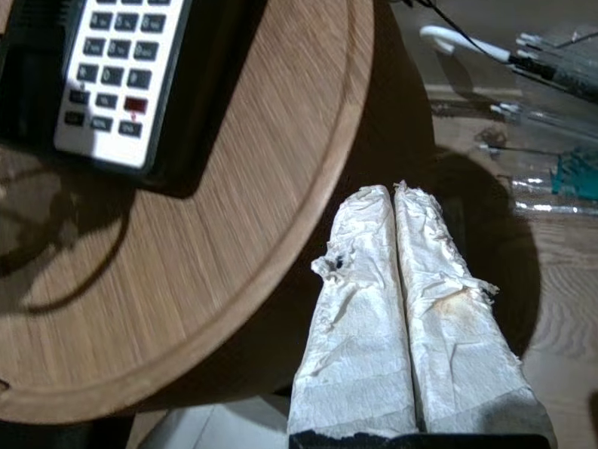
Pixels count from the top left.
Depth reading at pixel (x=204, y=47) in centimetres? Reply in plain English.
In camera coordinates, pixel (x=204, y=47) has a depth of 26.6 centimeters.
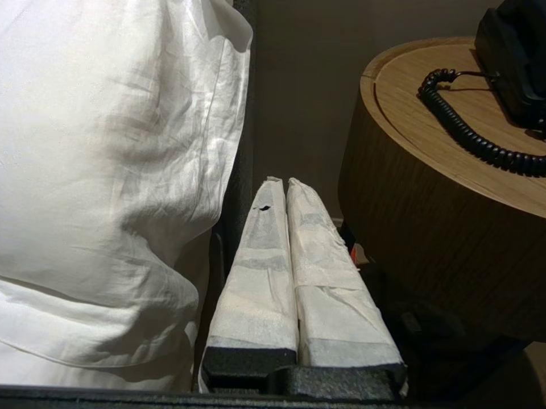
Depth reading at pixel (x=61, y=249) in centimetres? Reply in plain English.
In camera coordinates, pixel (x=61, y=249) has a depth of 22.5 centimeters.
